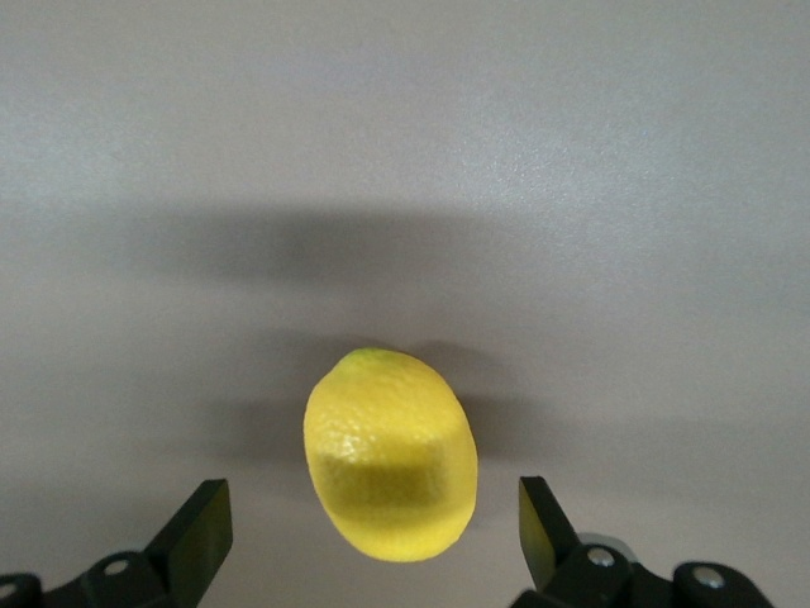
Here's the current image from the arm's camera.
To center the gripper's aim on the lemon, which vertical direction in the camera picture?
Up.
